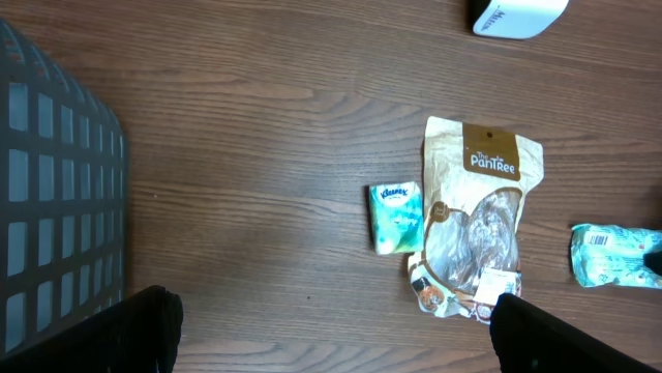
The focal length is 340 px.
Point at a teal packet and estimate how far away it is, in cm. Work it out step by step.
Position in the image: (396, 198)
Edge pixels: (394, 184), (399, 251)
Size in pixels = sqrt((399 - 394)**2 + (251 - 184)**2) = 67 px
Actual size ~ 7.2 cm
Distance = focal length * actual size / size in pixels = 340 * 7.2 / 67 = 36.5 cm
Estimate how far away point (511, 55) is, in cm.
42.1
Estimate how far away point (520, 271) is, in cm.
41.4
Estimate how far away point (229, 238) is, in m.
0.366
